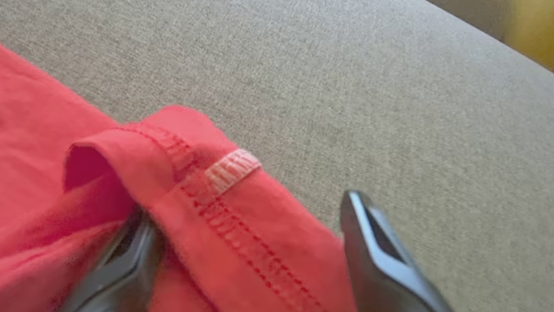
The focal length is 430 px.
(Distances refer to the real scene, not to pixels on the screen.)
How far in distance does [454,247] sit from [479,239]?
0.052 feet

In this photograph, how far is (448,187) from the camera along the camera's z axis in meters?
0.170

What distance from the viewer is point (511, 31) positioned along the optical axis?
1.713 feet

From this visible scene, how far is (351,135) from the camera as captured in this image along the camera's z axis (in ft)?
0.555

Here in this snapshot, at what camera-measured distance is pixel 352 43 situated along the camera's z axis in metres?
0.213

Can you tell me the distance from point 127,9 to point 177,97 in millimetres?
49

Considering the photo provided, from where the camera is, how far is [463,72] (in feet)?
0.769

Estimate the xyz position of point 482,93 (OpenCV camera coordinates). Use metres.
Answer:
(0.104, -0.032, 0.228)

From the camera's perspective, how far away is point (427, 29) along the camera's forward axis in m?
0.252

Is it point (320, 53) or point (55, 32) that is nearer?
point (55, 32)

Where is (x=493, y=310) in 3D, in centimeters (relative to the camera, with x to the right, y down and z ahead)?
(7.0, 5.0, 14.2)

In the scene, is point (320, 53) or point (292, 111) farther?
point (320, 53)

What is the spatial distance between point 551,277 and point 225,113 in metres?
0.134

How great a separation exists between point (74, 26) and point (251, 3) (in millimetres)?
83

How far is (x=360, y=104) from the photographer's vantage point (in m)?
0.184

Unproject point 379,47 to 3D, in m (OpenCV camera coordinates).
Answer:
(0.050, -0.053, 0.218)

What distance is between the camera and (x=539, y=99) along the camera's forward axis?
9.84 inches

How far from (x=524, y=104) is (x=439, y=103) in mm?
65

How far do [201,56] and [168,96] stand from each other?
0.027 m

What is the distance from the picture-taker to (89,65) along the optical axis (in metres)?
0.142

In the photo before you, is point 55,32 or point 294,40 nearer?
point 55,32
